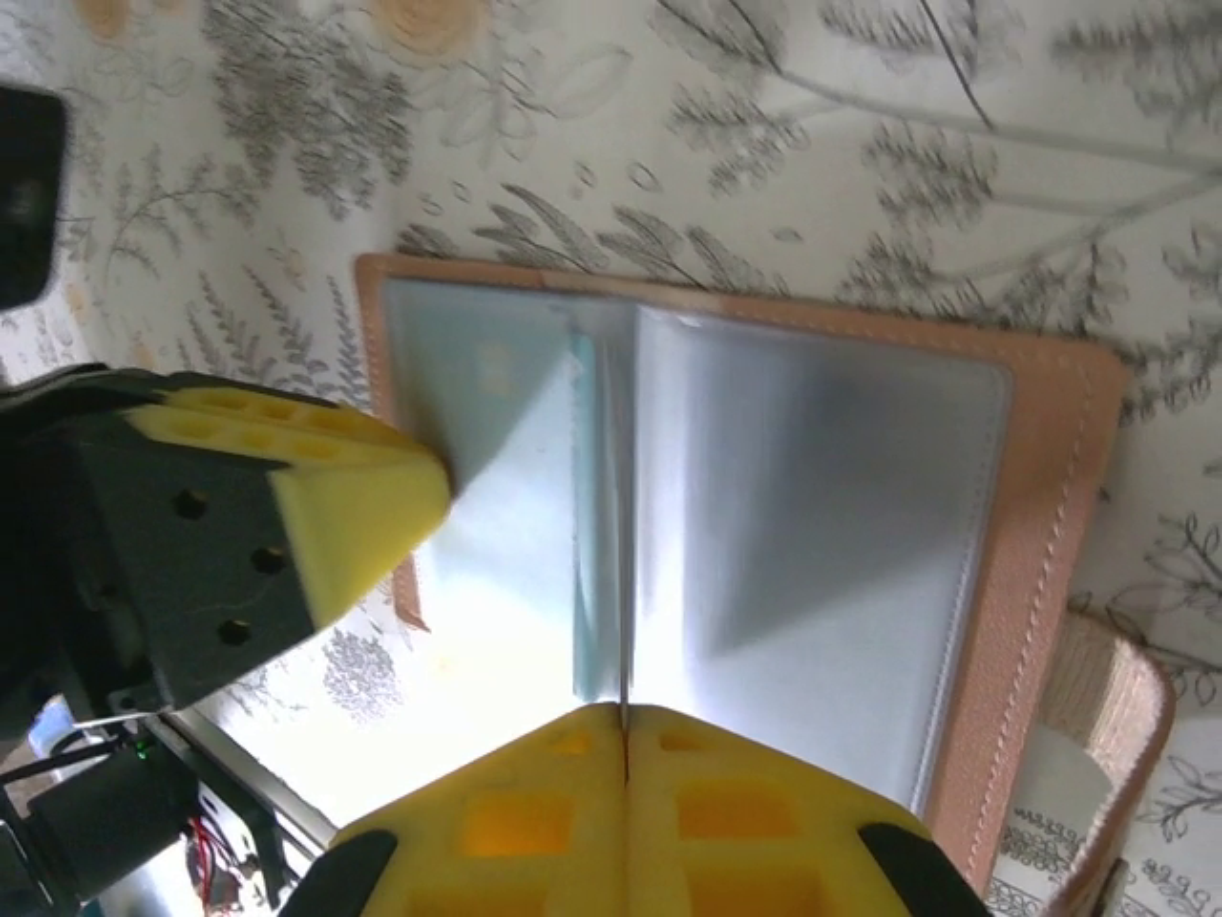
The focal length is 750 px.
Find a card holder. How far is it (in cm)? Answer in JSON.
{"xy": [812, 511], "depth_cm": 13.0}
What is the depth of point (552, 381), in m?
0.15
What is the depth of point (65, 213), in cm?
29.0
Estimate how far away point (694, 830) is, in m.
0.07
